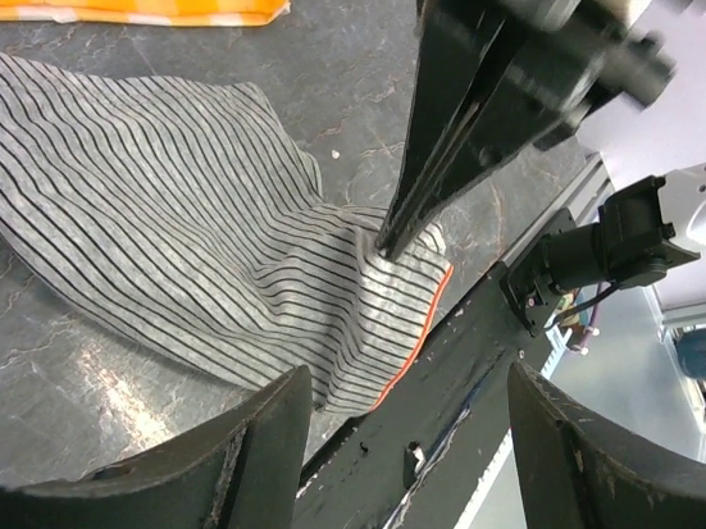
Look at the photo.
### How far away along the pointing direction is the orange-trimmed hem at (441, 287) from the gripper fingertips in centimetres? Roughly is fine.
Approx. 8 centimetres.

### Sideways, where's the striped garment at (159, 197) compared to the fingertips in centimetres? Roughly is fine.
Left by 12 centimetres.

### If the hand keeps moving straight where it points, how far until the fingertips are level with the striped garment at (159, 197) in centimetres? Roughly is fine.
Approx. 12 centimetres.

